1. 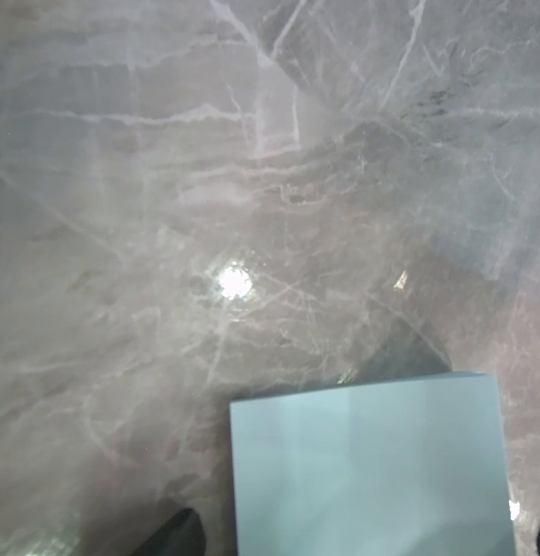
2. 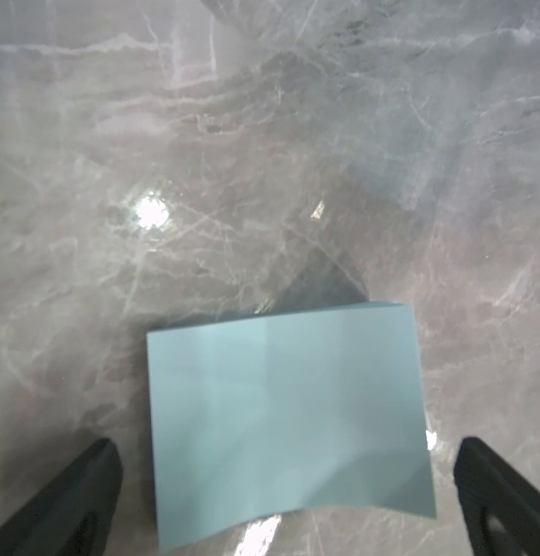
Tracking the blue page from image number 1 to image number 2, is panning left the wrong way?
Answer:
No
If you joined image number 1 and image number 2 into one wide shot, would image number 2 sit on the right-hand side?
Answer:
Yes
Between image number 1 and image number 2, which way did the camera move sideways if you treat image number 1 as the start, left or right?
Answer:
Right
